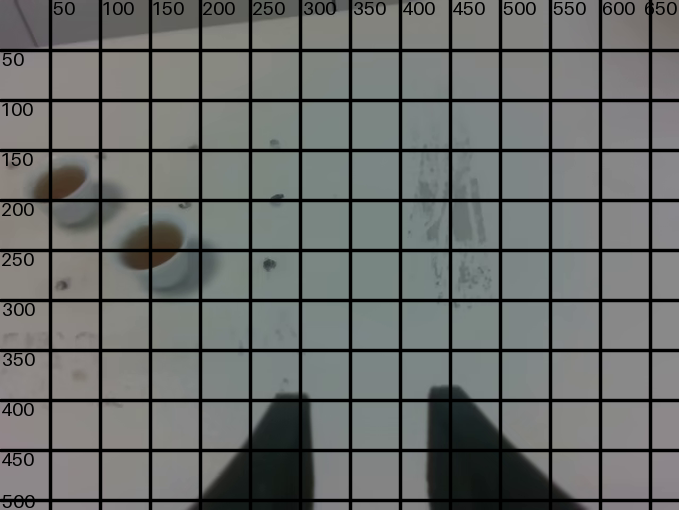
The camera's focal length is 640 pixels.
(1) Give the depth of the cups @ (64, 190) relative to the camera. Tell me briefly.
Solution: The camera is 51 cm from the cups @ (64, 190).
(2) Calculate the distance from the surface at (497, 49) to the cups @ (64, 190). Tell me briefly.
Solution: Around 41 cm, point to point.
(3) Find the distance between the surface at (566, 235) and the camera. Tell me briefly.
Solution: Close to 46 cm.
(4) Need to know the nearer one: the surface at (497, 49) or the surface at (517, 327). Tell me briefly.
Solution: The surface at (517, 327) is closer.
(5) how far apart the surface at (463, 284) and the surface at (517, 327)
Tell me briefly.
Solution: Looks like 5 cm.
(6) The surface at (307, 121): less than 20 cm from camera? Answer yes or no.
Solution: no
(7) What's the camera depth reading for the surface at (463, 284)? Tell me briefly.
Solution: It's roughly 44 cm from the lens.
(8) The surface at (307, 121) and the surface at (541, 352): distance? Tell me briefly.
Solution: Best guess: 30 cm.
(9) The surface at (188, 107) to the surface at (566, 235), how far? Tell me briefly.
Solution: That's roughly 37 cm.
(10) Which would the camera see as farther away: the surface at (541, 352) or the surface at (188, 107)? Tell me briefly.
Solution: The surface at (188, 107) is the farther one.
